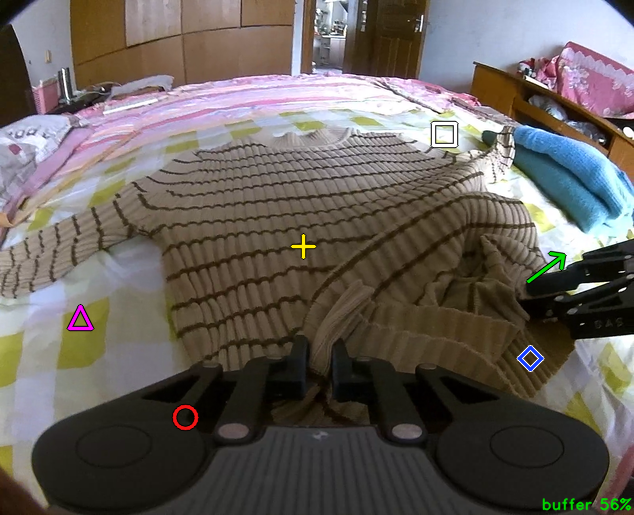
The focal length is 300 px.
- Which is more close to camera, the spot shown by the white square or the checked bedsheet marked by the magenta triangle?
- Pretty sure it's the checked bedsheet marked by the magenta triangle.
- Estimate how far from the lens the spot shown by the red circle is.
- 0.060 meters.
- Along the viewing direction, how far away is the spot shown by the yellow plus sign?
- Maybe 0.235 meters.
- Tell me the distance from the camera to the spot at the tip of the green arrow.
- Maybe 0.277 meters.
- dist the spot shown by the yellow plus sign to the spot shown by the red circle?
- I'd say 0.185 meters.
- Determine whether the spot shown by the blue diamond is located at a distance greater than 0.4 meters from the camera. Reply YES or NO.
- NO
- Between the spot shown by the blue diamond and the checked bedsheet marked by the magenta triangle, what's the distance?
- My estimate is 0.348 meters.
